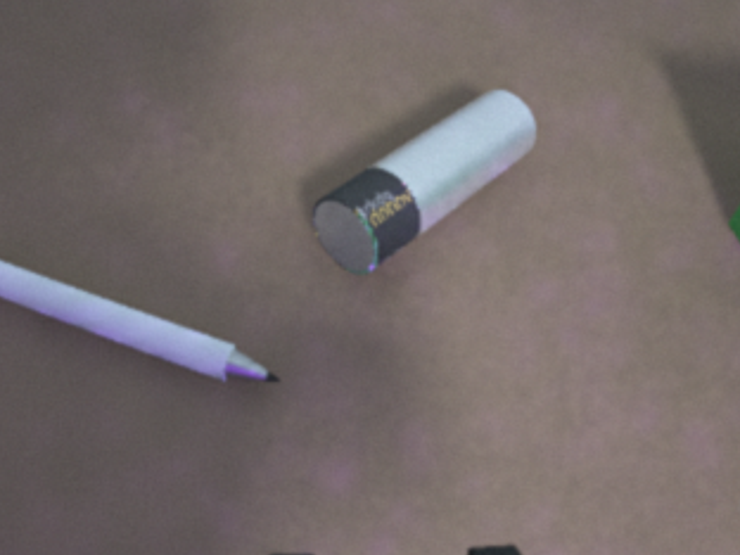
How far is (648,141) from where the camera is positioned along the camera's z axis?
24.5cm

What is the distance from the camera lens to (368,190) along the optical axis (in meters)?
0.177

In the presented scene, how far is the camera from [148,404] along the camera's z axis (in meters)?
0.156

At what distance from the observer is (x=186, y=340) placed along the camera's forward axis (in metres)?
0.158

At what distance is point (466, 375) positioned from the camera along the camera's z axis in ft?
0.570

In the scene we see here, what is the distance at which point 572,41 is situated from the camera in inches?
10.98

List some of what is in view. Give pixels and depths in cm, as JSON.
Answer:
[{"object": "battery", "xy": [423, 181], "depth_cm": 18.4}, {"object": "pen", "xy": [77, 307], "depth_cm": 15.9}]

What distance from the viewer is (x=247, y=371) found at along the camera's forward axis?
159 mm

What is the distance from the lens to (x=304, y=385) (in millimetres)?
165
